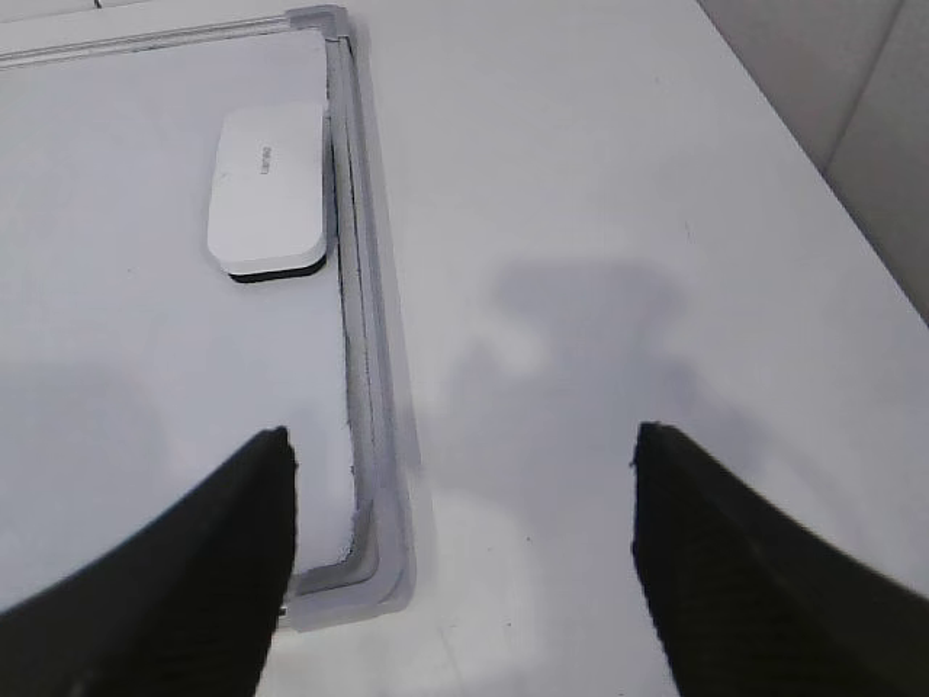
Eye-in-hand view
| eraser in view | yes |
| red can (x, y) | not in the image |
